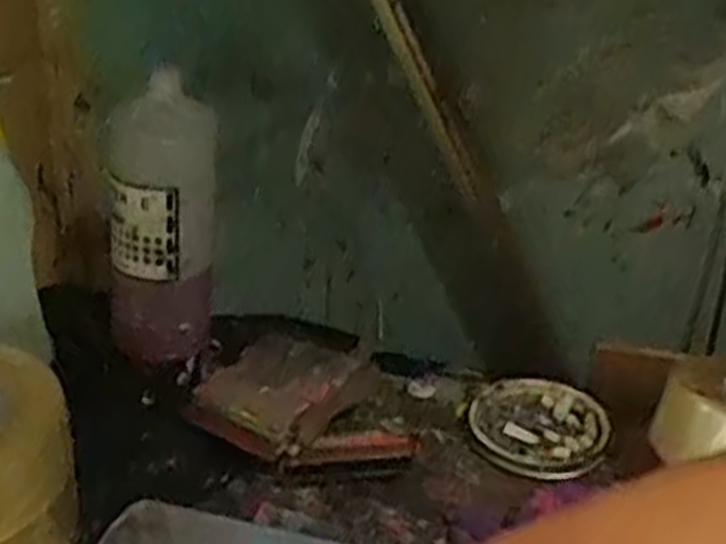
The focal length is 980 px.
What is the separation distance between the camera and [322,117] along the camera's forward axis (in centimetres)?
106.1

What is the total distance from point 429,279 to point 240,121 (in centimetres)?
29.0

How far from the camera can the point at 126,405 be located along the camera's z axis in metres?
0.742

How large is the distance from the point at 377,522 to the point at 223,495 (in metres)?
0.107

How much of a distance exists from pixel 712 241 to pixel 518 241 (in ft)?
0.690

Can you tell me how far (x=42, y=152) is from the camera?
904 mm

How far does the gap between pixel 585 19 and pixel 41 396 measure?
0.563 metres

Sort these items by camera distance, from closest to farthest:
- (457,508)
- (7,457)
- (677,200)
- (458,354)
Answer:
1. (7,457)
2. (457,508)
3. (677,200)
4. (458,354)

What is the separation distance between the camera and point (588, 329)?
119.9 centimetres

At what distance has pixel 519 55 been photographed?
3.493 feet

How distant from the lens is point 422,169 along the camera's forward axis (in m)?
1.068

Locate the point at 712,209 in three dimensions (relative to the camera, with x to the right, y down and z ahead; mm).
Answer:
(331, -59, 945)

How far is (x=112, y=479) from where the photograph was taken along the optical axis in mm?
681

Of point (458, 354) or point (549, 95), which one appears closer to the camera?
point (549, 95)

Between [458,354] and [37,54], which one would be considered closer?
[37,54]

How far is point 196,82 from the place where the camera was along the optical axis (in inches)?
45.15

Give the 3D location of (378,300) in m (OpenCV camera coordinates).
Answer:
(0.019, 0.036, 1.228)

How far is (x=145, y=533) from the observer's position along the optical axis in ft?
1.599

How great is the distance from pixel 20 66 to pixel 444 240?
1.693 feet

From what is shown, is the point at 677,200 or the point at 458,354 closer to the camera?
the point at 677,200

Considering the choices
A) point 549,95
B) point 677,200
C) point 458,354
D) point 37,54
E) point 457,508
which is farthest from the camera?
point 458,354

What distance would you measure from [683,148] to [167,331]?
19.59 inches

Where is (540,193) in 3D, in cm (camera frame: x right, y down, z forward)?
(17.9, -7.9, 99.9)
